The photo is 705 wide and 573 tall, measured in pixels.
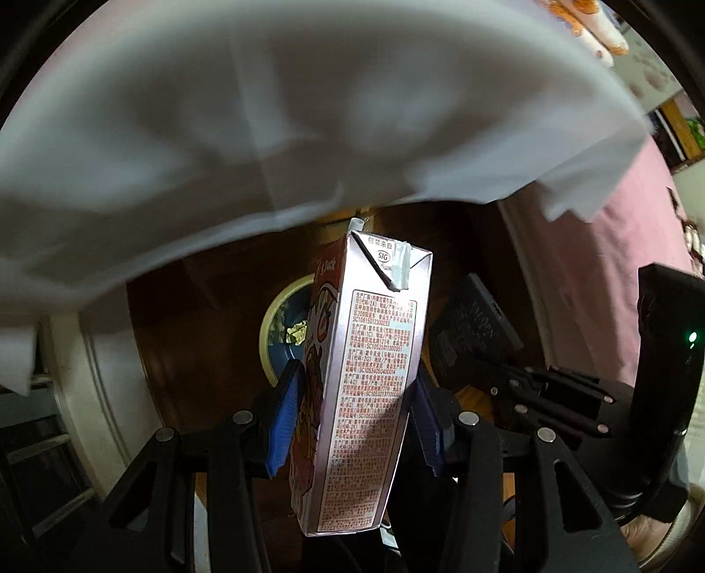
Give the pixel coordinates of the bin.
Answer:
[269,322]

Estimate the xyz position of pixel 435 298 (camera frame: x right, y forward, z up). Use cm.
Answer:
(22.4, 70.2, -0.1)

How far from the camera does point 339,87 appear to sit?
0.072m

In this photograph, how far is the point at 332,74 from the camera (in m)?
0.065

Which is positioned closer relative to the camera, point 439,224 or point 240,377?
point 240,377

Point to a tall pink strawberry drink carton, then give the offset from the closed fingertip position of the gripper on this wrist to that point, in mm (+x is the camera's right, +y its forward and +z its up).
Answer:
(366,384), offset (6, -31, 2)

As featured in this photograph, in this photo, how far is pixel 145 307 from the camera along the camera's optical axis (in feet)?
1.874

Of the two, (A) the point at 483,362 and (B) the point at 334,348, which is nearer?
(B) the point at 334,348

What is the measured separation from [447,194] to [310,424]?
18.8 cm

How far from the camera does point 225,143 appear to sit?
0.082m

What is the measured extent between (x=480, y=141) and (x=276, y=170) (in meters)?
0.114

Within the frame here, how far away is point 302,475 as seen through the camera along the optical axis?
10.2 centimetres

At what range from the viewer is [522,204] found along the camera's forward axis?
38.7 centimetres

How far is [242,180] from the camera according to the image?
108 mm

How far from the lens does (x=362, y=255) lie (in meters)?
0.102

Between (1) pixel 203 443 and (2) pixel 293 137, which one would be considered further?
(2) pixel 293 137

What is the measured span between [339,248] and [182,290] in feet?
2.130

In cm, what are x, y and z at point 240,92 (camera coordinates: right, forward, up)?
(-3.5, 6.1, 6.4)

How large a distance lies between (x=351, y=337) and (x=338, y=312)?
0.010 meters
